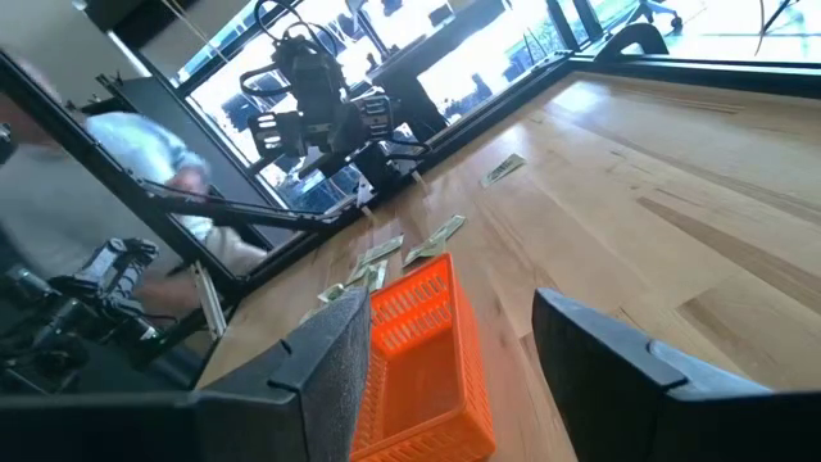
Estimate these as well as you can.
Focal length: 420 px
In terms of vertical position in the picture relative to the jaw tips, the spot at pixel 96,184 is further up.
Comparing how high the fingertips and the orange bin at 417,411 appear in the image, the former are higher.
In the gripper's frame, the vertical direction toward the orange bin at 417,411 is down.
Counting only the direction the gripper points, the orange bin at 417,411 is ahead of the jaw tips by 13.9 cm.
